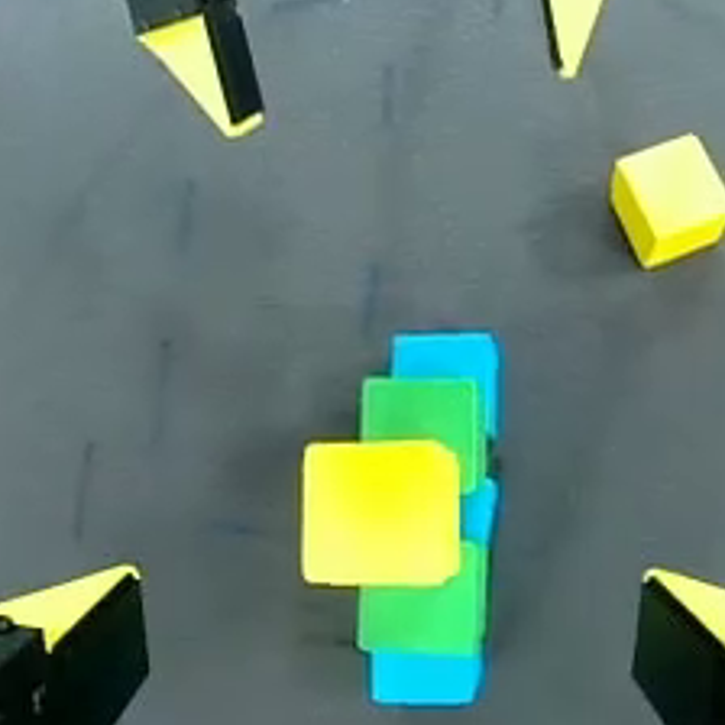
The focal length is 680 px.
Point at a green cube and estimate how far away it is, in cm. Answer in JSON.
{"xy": [402, 406], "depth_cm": 17.5}
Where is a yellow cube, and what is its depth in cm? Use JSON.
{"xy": [380, 509], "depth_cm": 14.0}
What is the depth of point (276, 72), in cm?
28.6
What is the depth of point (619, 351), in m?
0.223
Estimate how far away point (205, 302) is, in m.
0.264
